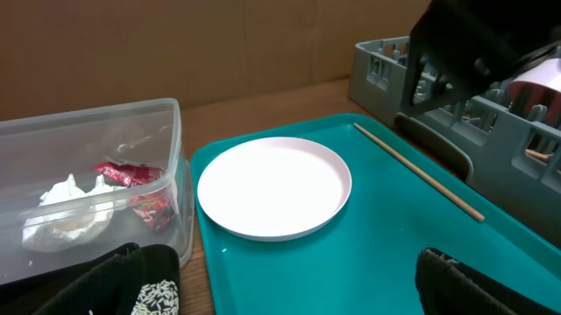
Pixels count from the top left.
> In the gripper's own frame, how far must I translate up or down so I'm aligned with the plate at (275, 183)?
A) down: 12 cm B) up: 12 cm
A
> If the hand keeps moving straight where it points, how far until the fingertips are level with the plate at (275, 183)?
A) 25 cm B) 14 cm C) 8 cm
A
